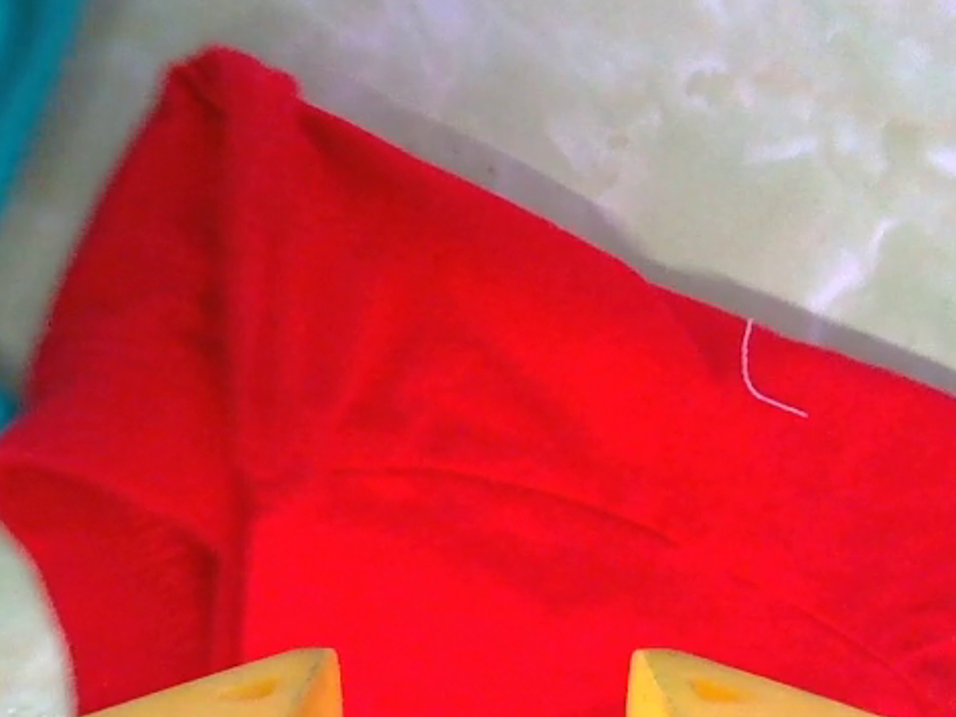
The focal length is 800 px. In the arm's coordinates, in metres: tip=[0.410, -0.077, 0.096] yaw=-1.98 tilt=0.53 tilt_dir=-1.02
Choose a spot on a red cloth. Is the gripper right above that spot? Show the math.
Red cloth: at (359, 412)
Spot straight below the gripper: (380, 518)
Error right in the picture ≈ -0.004 m
Error up in the picture ≈ 0.020 m
Picture right, in the arm's axes = (cos(yaw), sin(yaw)) = (cos(-1.98), sin(-1.98)) = (-0.398, -0.917)
Picture up, in the arm's axes = (-sin(yaw), cos(yaw)) = (0.917, -0.398)
Move = error right × picture right + error up × picture up = -0.004 × (-0.398, -0.917) + 0.020 × (0.917, -0.398) = (0.020, -0.004) m
New position = tip + move = (0.410, -0.077) + (0.020, -0.004) = (0.430, -0.081) m
Length of the move = √(0.020² + (-0.004)²) = 0.02040 m
Lined up (within 0.02 m)? 0.02040 ≥ 0.02, so no
